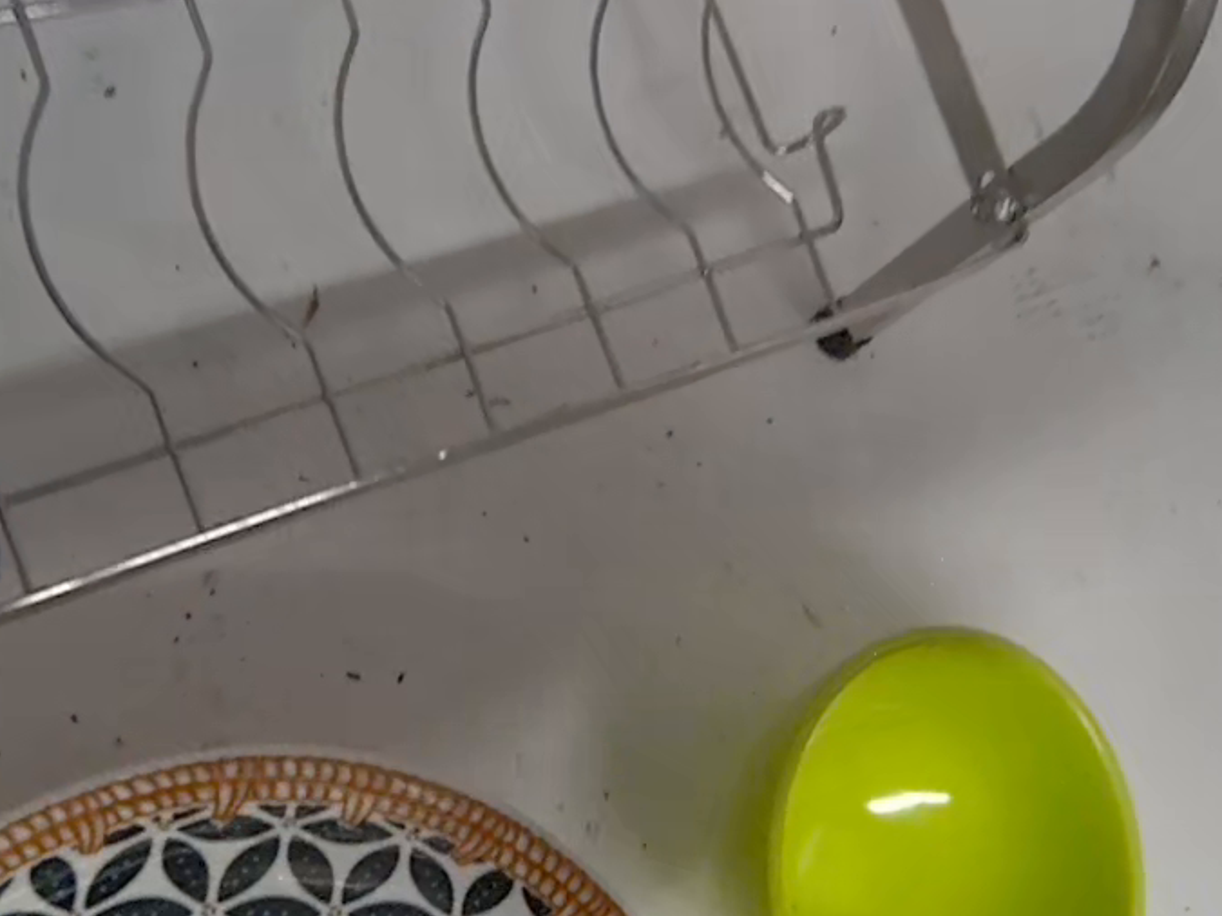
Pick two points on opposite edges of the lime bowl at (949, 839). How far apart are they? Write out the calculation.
True size ≈ 9.1 cm
Opposite edges: (768, 871), (1111, 749)
Apparent size = √((1111 - 768)² + (871 - 749)²) = 364 px
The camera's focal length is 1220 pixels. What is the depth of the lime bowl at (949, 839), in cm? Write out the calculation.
Distance from the camera = focal length · true size / apparent size = 1220 · 9.1 / 364 = 30.5 cm
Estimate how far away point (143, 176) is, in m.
0.294
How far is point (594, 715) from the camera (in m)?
0.321
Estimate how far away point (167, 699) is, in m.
0.280
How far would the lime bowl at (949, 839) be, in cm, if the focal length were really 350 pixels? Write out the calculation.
Distance from the camera = focal length · true size / apparent size = 350 · 9.1 / 364 = 8.8 cm
